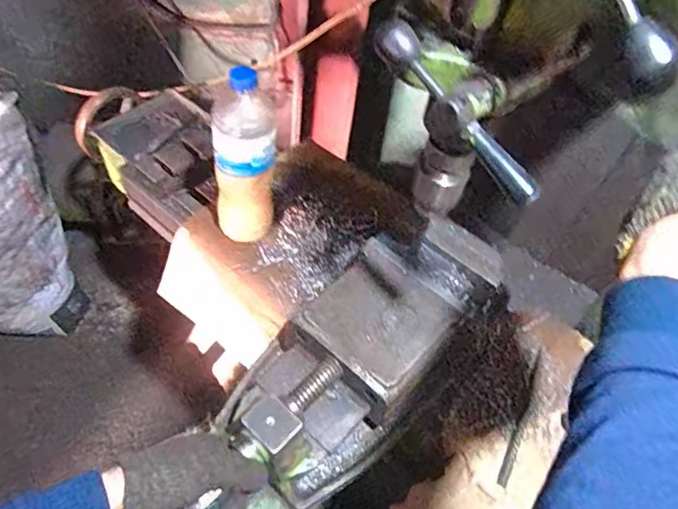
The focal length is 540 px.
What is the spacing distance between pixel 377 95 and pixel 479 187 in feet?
2.781

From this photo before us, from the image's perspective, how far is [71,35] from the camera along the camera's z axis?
64.19 inches

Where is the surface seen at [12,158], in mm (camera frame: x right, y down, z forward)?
(-746, -218, 1200)

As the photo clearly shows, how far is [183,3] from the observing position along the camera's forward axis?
1.531 metres

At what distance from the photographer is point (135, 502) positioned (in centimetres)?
42.5

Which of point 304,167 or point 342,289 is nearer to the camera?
point 342,289

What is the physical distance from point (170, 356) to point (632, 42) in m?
1.576

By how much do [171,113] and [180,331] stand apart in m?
0.899

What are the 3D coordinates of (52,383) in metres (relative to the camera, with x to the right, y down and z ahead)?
(-0.862, 0.387, 1.584)

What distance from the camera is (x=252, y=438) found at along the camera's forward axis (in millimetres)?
510

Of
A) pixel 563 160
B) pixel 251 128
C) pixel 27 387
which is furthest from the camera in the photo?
pixel 27 387

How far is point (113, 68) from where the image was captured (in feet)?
5.608

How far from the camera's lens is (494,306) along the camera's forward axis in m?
0.726

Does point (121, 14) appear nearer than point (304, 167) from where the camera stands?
No

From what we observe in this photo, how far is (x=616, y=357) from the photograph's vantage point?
9.39 inches

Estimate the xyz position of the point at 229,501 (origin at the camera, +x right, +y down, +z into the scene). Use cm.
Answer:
(-9.8, 22.2, 48.0)

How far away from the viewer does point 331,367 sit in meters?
0.570

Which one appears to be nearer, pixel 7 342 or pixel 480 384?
pixel 480 384

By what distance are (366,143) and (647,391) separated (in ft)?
5.669

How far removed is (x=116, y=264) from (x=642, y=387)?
1720 mm

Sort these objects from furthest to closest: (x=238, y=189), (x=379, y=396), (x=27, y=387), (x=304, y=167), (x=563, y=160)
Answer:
(x=27, y=387), (x=563, y=160), (x=304, y=167), (x=238, y=189), (x=379, y=396)

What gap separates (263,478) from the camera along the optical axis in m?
0.485

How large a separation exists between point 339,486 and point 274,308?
0.809 ft
